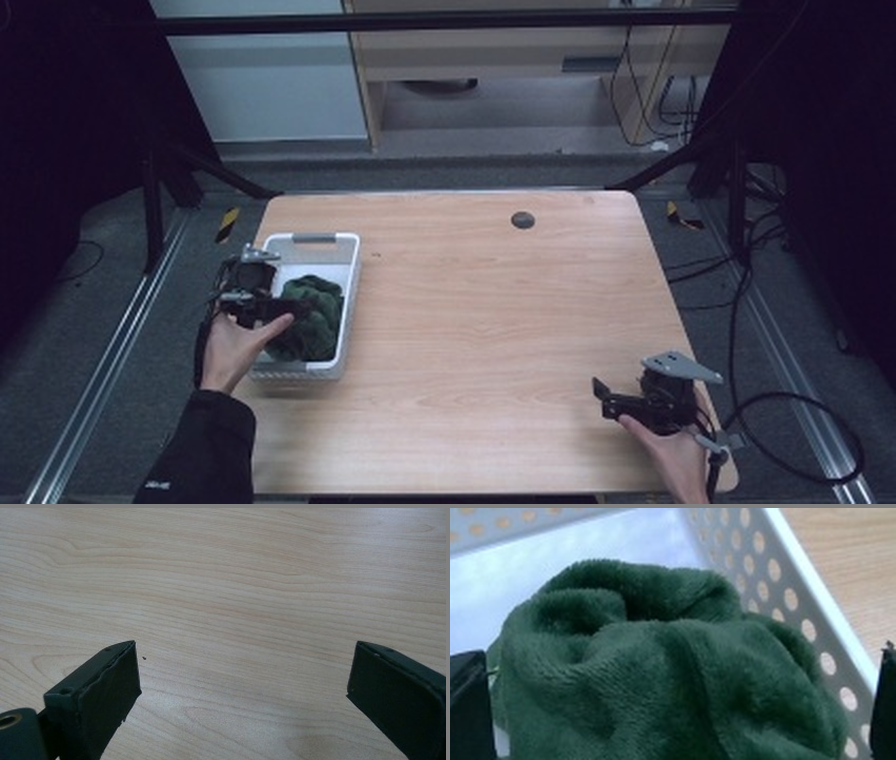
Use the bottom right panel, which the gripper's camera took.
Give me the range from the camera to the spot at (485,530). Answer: approximately 240 millimeters
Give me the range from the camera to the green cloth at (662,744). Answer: approximately 117 millimeters
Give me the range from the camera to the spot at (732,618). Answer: approximately 177 millimeters
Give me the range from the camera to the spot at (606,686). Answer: approximately 121 millimeters
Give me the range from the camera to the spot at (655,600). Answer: approximately 173 millimeters
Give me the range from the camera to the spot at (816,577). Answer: approximately 169 millimeters
